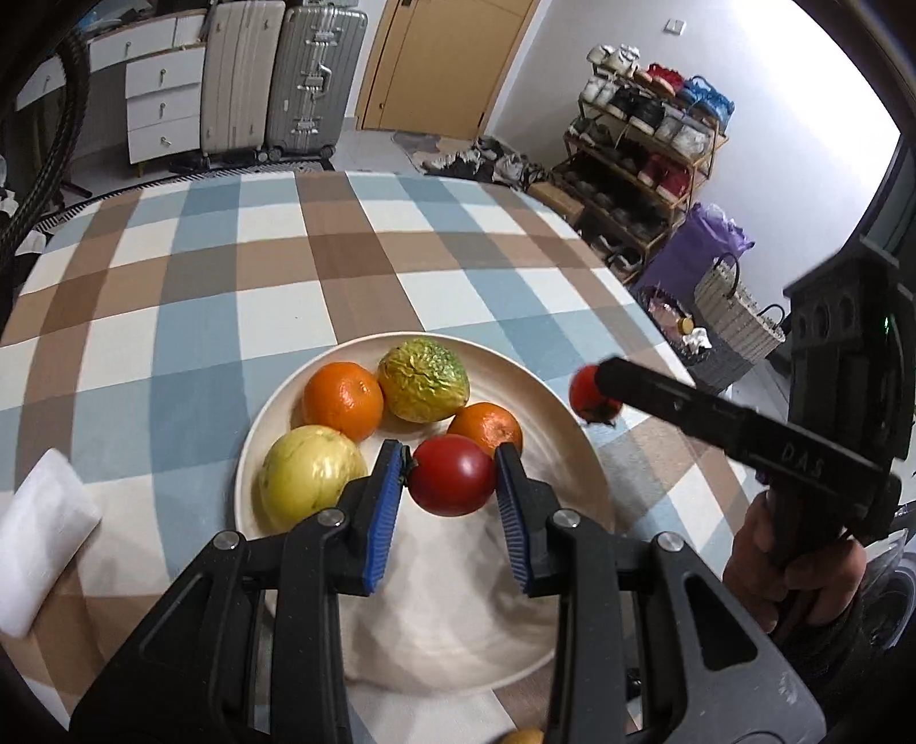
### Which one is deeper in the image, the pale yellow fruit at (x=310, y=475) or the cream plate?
cream plate

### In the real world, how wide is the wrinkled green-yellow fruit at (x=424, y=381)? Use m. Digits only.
0.051

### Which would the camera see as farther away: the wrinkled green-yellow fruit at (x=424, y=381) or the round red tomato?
wrinkled green-yellow fruit

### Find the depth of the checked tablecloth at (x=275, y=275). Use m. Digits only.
0.292

